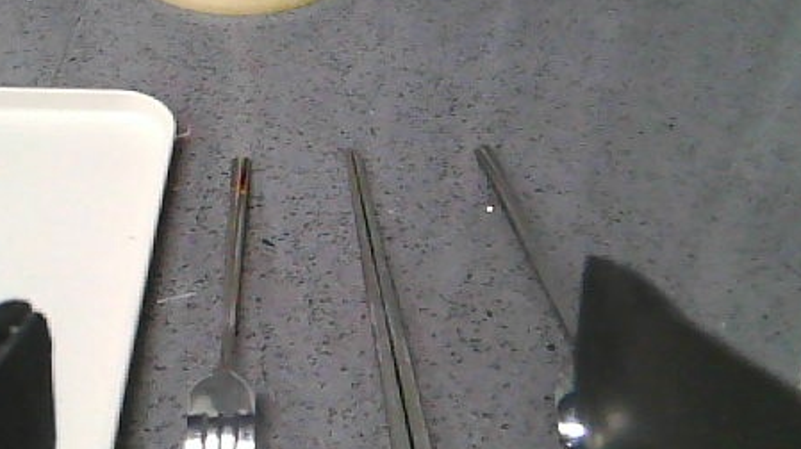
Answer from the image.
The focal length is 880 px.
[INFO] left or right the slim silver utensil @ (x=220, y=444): left
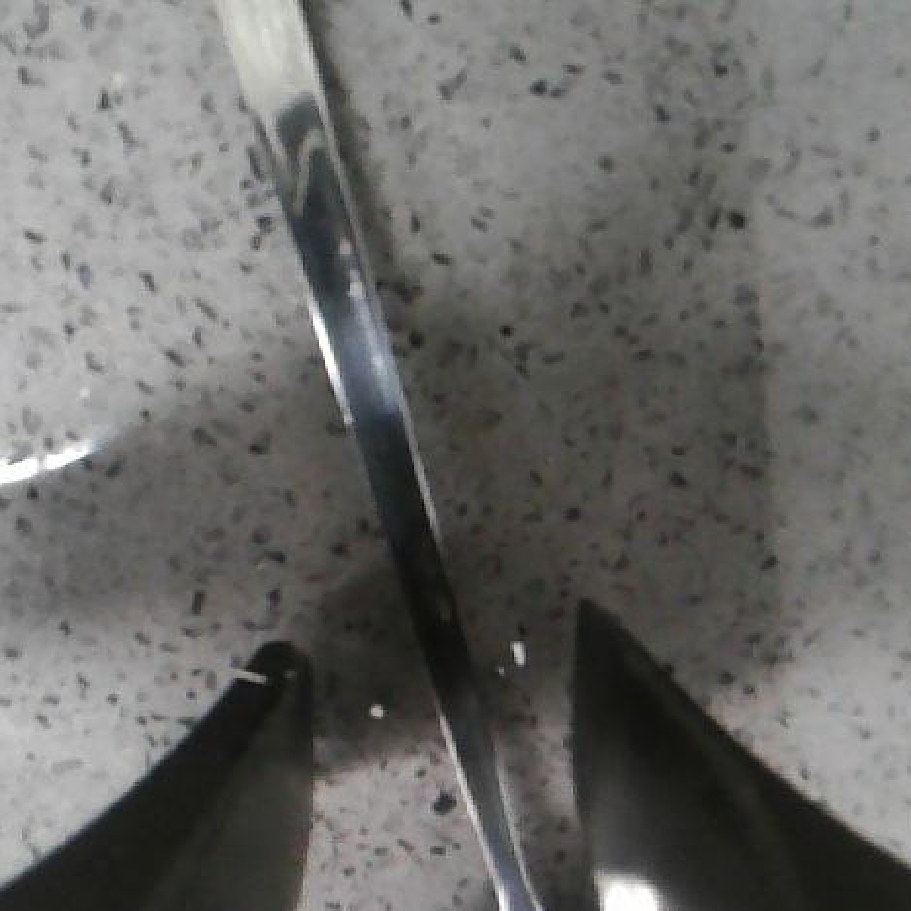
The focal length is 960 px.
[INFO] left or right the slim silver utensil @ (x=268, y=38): left
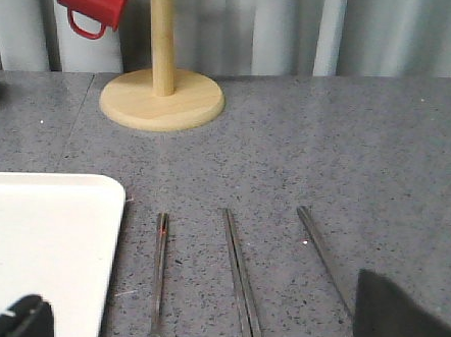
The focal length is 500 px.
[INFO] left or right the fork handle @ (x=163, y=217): left
